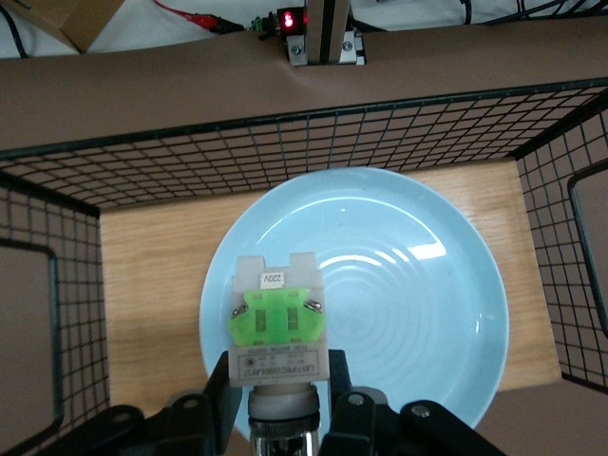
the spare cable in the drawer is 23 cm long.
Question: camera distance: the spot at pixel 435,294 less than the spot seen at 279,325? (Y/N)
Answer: N

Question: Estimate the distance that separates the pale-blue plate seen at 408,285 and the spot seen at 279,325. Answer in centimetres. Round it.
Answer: ~13 centimetres

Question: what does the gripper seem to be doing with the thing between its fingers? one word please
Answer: holding

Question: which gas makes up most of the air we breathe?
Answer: nitrogen

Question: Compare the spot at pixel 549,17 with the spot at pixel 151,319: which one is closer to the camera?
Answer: the spot at pixel 151,319

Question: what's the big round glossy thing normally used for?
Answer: serving food

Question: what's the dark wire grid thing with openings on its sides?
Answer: it's a black wire mesh basket.

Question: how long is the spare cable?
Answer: 23 cm

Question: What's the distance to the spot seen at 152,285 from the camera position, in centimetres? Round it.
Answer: ~24 centimetres

